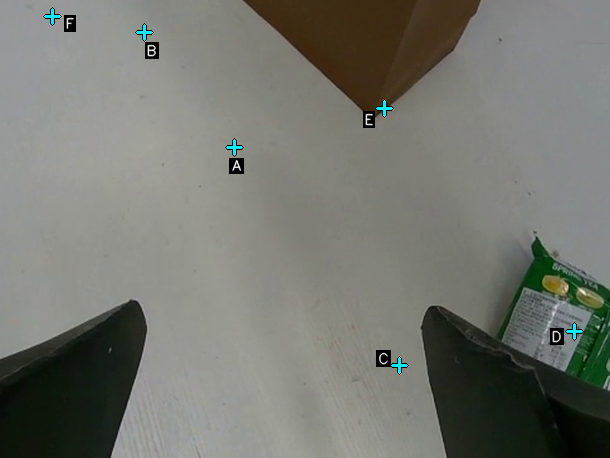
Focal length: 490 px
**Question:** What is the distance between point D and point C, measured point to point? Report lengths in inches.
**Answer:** 4.9 inches

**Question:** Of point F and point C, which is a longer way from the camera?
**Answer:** point F

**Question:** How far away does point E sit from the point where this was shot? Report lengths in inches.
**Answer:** 17.2 inches

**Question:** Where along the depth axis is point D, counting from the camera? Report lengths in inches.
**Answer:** 13.2 inches

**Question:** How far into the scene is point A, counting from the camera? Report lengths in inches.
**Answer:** 16.8 inches

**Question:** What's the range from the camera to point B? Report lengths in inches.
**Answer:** 18.0 inches

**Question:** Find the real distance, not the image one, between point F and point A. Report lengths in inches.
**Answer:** 8.4 inches

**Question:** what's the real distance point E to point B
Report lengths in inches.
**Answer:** 9.0 inches

